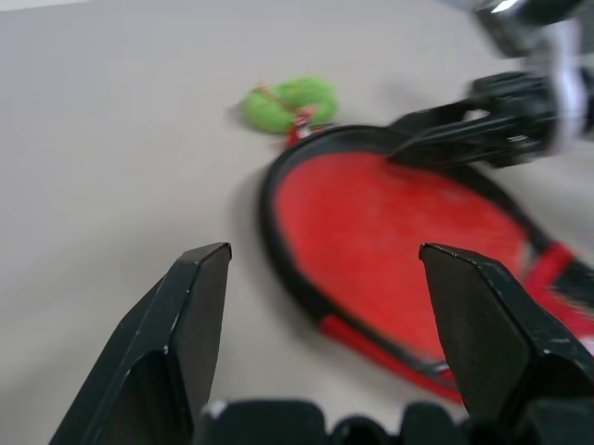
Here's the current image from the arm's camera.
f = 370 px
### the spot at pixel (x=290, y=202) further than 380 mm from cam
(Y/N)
N

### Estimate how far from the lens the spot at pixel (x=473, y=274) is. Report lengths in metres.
That's 0.076 m.

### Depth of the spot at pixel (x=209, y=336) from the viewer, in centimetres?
Close to 7.9 cm.

